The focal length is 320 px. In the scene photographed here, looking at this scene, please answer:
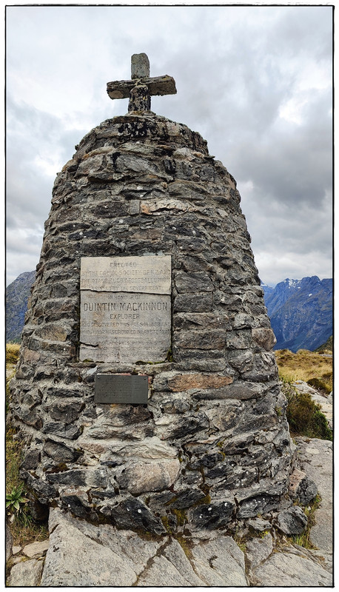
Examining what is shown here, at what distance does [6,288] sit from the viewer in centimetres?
387

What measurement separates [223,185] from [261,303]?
183cm

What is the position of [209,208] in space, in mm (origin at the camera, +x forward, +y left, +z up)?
(4359, -545, 1207)

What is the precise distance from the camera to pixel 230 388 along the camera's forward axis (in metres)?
3.95

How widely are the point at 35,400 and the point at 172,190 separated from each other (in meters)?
3.30

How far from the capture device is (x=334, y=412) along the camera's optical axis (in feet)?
12.0

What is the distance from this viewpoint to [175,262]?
13.3ft

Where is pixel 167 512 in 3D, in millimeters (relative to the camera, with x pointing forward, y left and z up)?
(3539, 21, -2418)

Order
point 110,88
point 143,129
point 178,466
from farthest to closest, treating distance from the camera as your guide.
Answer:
point 110,88 → point 143,129 → point 178,466

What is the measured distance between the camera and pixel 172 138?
4.53 meters

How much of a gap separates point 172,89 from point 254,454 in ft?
18.5

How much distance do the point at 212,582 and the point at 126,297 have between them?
2.99 metres

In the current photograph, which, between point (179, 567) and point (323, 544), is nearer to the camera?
point (179, 567)

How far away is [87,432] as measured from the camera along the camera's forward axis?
3.78 meters

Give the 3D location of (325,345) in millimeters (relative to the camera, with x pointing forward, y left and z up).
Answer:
(35969, -17684, -5587)

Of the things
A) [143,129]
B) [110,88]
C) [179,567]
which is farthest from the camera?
[110,88]

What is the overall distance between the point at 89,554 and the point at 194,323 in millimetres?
2536

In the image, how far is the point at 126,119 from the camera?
14.8ft

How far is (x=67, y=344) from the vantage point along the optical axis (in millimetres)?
4016

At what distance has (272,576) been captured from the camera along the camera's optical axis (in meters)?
3.06

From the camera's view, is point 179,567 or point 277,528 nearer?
point 179,567

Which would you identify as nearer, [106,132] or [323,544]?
[323,544]

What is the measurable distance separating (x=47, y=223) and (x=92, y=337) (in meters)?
2.11
